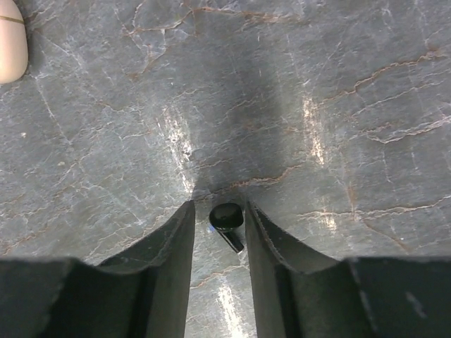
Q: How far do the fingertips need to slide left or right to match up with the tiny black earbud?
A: 0.3 cm to the right
